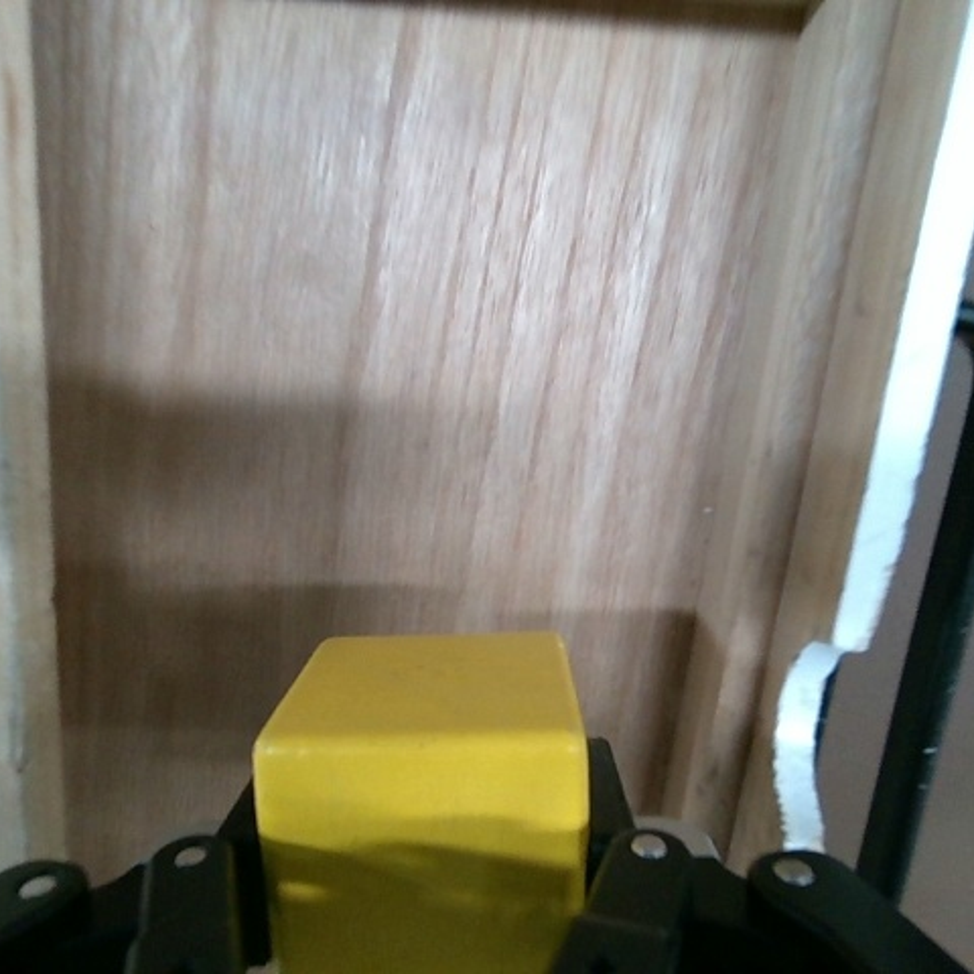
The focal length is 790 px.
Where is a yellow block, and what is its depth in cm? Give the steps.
Location: (423, 782)
Endpoints: (256, 803), (589, 803)
Size in pixels = 589 - 256 = 333 px
Physical size: about 4.9 cm
Distance from the camera = focal length * physical size / size in pixels = 790 * 4.9 / 333 = 11.6 cm
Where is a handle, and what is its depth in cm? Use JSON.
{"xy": [964, 609], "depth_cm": 17.3}
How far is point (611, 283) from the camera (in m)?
0.20
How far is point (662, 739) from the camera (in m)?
0.23
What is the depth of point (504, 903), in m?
0.12
